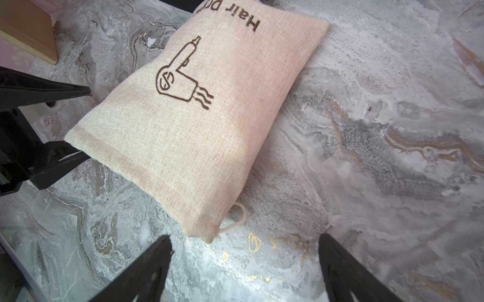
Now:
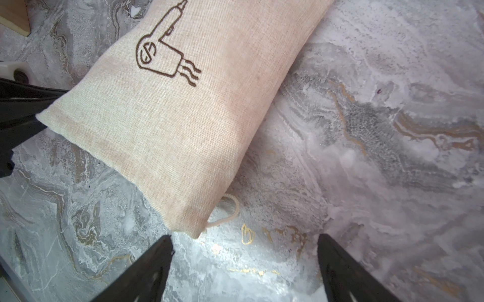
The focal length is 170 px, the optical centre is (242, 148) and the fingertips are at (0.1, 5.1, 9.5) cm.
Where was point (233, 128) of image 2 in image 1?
[241, 145]
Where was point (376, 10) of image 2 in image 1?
[364, 38]
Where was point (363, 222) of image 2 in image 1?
[361, 229]
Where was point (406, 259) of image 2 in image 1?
[403, 264]
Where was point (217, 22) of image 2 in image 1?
[226, 55]
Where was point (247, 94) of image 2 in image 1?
[252, 114]
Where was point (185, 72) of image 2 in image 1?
[199, 97]
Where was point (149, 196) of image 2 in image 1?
[167, 206]
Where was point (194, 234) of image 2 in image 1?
[208, 240]
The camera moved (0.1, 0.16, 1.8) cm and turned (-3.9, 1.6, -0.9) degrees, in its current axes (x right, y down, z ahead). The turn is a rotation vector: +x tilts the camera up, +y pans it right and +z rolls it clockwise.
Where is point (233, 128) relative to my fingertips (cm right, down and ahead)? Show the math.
Match in image 1: (241, 145)
Lens distortion: small
With the camera's turn undone = (241, 145) rotated by (3.9, -1.6, 0.9) degrees = (236, 133)
Shift in y = 133 - 128 = 5 px, too small to triangulate
Estimated depth ~ 12.6 cm
Right of the camera = (x - centre x) * depth / focal length = (233 - 242) * 12.6 / 170 = -0.7 cm
Down from the camera = (y - centre y) * depth / focal length = (128 - 148) * 12.6 / 170 = -1.5 cm
Offset = (right, down, depth) - fingertips = (-0.7, -1.5, 12.6) - (0.1, 5.1, 9.5) = (-0.8, -6.6, 3.1) cm
If I closed now, would that point be between the fingertips? no
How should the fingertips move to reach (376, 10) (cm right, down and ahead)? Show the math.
Match in image 1: (364, 38)
Lens distortion: small
With the camera's turn undone = (364, 38) rotated by (3.9, -1.6, 0.9) degrees = (364, 25)
Shift in y = 25 - 10 = 15 px
Pixels from centre = 25 - 148 = -123 px
Depth = (focal length * move down - pixels from centre * move ahead) / shift = (170 * 0.16 - (-123) * 1.8) / 15 = (27.2 - (-221.4)) / 15 = 248.6 / 15 = 16.6 cm
Right of the camera ~ 13.2 cm
Down from the camera ~ -12.6 cm
Offset = (right, down, depth) - fingertips = (13.2, -12.6, 16.6) - (0.1, 5.1, 9.5) = (13.1, -17.7, 7.1) cm
If I closed now, would that point be between the fingertips? no
